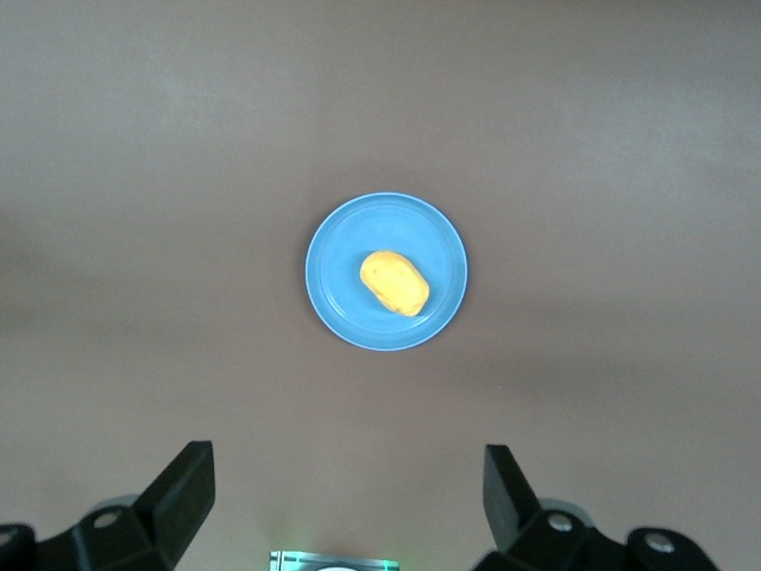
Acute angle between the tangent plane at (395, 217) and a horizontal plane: 7 deg
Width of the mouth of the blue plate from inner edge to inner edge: 0.18 m
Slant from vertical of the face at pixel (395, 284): 84 deg
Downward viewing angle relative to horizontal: 77 deg
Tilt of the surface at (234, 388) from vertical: 90 deg
